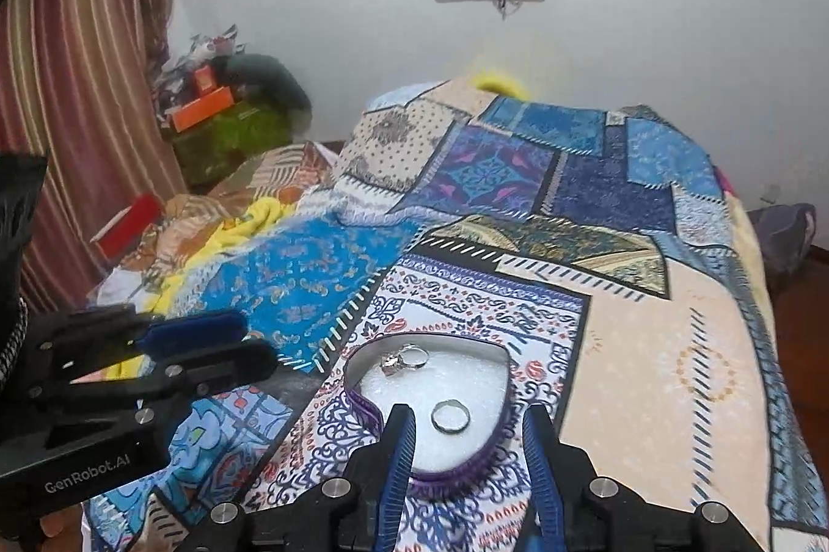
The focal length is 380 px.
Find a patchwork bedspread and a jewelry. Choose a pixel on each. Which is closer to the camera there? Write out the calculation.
Patchwork bedspread: pixel (589, 243), depth ~ 36.8 cm
Jewelry: pixel (450, 417), depth ~ 20.7 cm
Comparison: 20.7 < 36.8
Closer: jewelry
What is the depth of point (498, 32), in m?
1.099
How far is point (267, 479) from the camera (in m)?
0.206
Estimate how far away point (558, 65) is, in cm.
113.8
